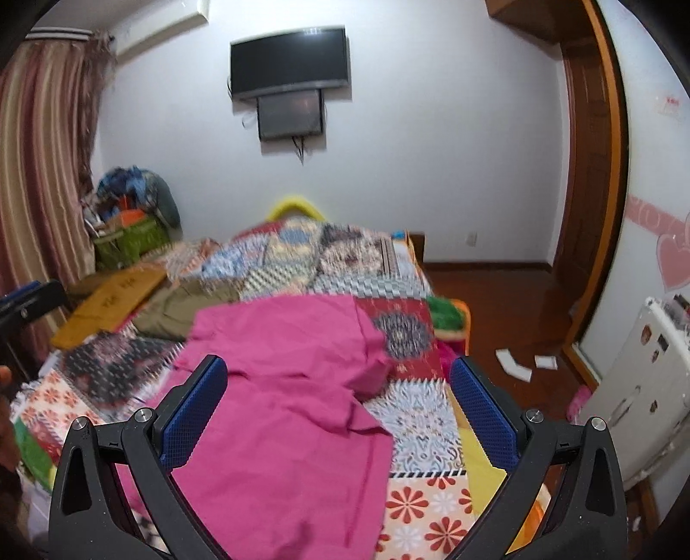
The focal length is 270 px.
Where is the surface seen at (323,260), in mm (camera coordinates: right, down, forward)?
(-39, -68, 712)

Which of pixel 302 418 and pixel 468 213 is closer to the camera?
pixel 302 418

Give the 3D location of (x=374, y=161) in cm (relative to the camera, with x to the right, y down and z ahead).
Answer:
(23.2, -77.5, 152.1)

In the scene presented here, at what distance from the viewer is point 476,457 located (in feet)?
0.760

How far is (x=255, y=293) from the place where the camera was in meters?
0.692

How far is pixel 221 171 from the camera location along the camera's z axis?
5.044 ft

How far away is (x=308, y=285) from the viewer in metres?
0.572

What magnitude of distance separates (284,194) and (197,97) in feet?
3.180

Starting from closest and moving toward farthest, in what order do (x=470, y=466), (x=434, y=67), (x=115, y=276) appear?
1. (x=470, y=466)
2. (x=115, y=276)
3. (x=434, y=67)

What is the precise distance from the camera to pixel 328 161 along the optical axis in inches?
60.10

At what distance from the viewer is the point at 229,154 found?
1486 millimetres

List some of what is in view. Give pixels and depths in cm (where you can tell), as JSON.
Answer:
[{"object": "pink pants", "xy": [284, 387], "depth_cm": 31.6}, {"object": "white appliance", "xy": [638, 387]}]

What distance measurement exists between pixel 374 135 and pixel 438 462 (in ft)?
5.404

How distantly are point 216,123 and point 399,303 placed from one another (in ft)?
5.464

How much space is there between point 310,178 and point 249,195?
0.423 m

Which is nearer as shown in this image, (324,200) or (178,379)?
(178,379)

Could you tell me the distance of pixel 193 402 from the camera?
0.077 meters

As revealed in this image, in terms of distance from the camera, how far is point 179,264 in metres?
1.038
